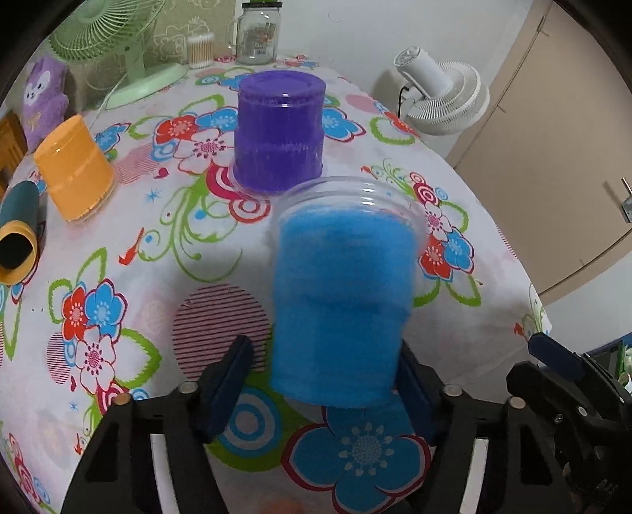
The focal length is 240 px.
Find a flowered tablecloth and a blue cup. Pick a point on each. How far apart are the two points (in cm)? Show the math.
Flowered tablecloth: at (118, 245), depth ≈ 13.2 cm
Blue cup: at (344, 296), depth ≈ 8.7 cm
Gap in the image plane ≈ 15.9 cm
Depth gap = 13.2 - 8.7 = 4.5 cm
Straight-line distance = √(gap in the image plane² + depth gap²) = √(15.9² + 4.5²) = 16.5 cm
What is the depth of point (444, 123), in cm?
49.2
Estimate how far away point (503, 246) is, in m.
0.200
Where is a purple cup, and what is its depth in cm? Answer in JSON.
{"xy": [278, 131], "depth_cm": 12.1}
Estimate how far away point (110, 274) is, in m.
0.123
